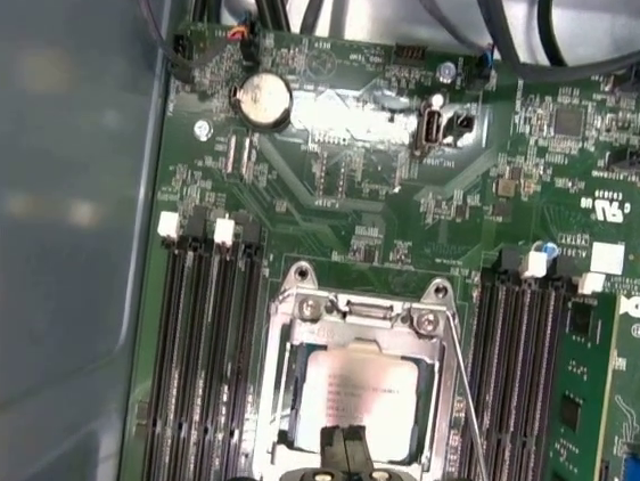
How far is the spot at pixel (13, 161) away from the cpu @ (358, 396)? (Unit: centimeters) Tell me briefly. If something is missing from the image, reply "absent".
They're about 13.4 cm apart.
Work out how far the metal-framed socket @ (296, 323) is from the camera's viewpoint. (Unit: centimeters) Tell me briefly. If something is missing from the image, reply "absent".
17.5 cm.
